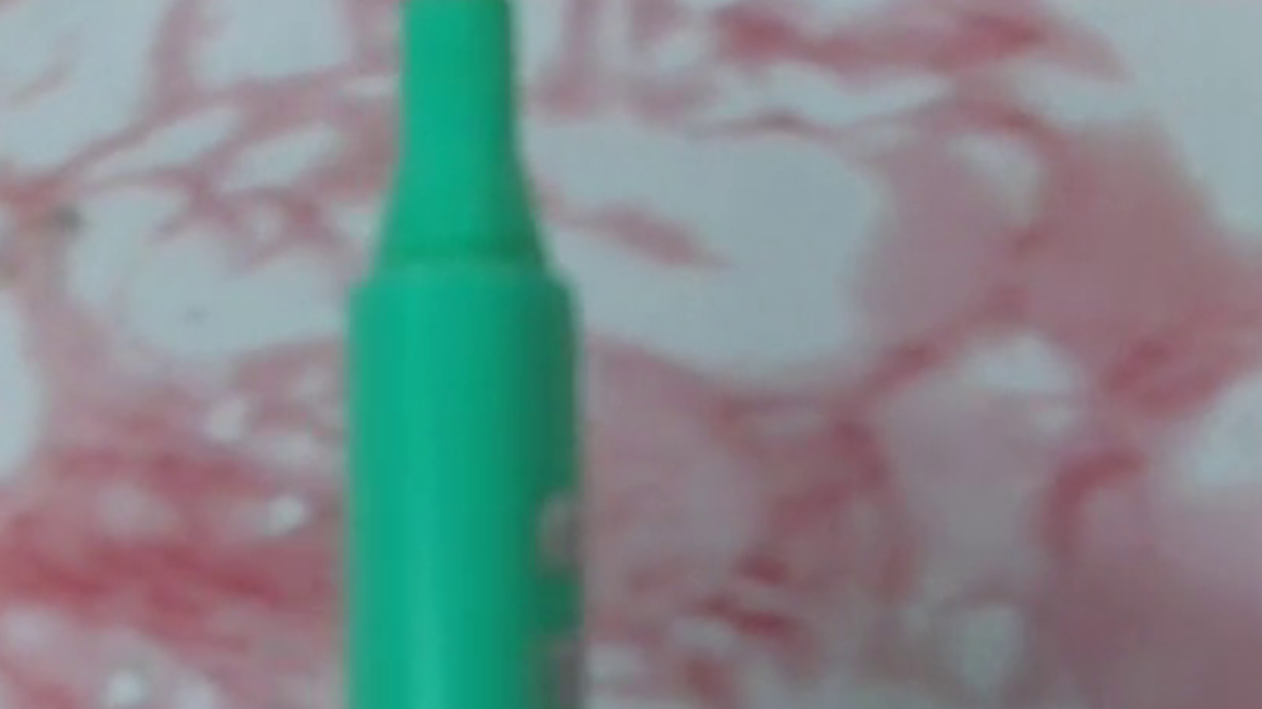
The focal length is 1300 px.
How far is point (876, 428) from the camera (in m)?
0.18
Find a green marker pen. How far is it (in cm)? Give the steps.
Pixel: (462, 500)
Edges: (351, 635), (577, 634)
Size in the image = √((577 − 351)² + (635 − 634)²) = 226 px
Physical size ≈ 1.3 cm
Depth = focal length × physical size / size in the image = 1300 × 1.3 / 226 = 7.5 cm
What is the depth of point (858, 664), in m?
0.17
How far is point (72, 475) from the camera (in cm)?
20.5
